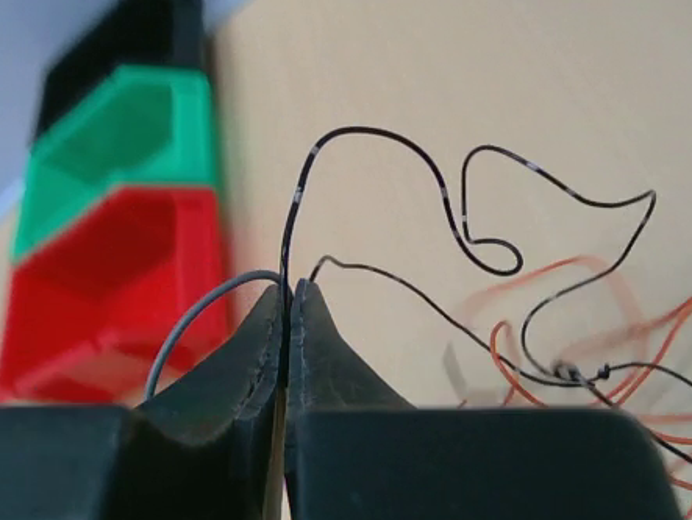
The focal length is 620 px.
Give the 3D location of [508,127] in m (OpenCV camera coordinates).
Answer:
(0.090, -0.074, 0.342)

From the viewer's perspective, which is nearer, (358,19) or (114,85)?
(358,19)

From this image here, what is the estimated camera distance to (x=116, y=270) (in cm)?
49.2

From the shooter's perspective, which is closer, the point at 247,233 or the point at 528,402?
the point at 528,402

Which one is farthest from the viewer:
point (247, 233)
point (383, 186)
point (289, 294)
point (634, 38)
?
point (247, 233)

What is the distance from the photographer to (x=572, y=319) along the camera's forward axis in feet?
0.939

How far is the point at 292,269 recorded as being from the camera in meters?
0.402

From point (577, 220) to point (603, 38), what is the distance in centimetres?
10.5

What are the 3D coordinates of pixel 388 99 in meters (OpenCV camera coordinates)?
(0.028, -0.106, 0.403)

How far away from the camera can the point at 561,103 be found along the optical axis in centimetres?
32.7

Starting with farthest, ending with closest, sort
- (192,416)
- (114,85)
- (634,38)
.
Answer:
(114,85)
(634,38)
(192,416)

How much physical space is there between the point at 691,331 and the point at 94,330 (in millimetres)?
420

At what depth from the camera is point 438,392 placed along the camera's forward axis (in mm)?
313

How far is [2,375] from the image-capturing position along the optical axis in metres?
0.422

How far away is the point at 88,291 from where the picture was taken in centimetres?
50.8

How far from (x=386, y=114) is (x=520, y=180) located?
11.2 cm

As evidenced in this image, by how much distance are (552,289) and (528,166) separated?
69mm

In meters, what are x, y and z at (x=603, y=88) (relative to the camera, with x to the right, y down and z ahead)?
(0.131, -0.088, 0.315)

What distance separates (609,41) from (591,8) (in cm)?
2.7

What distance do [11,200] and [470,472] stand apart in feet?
2.687

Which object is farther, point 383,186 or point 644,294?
point 383,186

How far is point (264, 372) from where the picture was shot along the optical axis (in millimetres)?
92

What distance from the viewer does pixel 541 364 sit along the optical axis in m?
0.288
